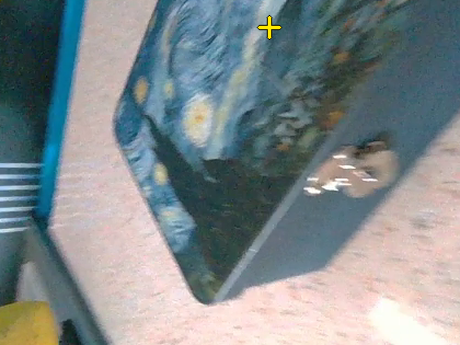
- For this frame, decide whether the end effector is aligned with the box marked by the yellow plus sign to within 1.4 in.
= no
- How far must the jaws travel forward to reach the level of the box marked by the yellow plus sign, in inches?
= 3.5
